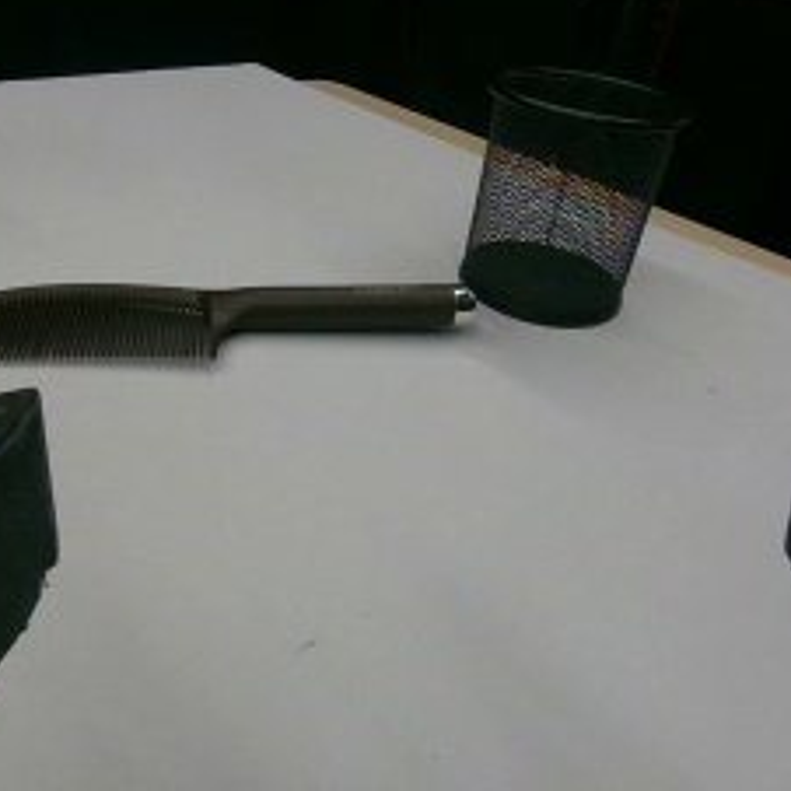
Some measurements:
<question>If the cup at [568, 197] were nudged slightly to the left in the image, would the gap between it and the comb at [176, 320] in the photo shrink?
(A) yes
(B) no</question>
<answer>A</answer>
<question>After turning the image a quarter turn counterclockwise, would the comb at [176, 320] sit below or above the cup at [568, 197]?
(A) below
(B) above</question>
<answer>A</answer>
